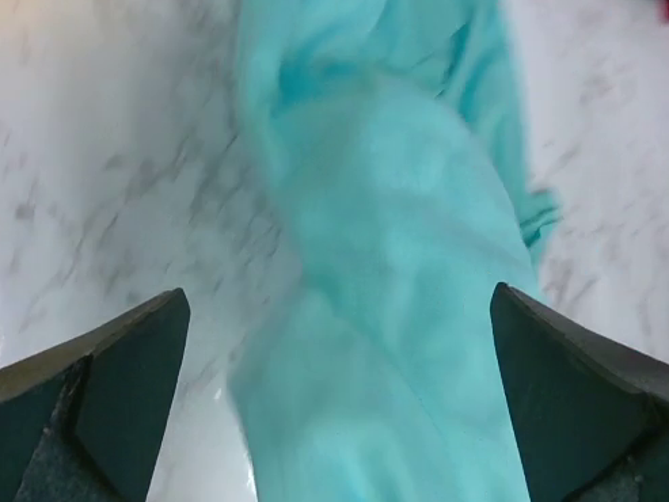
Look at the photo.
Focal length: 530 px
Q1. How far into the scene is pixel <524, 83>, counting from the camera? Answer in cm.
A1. 52.0 centimetres.

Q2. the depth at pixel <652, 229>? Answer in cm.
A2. 62.8 centimetres.

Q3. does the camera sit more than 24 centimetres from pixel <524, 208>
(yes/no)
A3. Yes.

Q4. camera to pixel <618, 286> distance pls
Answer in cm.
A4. 60.2 centimetres.

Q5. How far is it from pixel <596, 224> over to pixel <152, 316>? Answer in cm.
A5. 56.6 centimetres.

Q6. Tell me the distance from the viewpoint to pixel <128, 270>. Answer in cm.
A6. 36.0 centimetres.

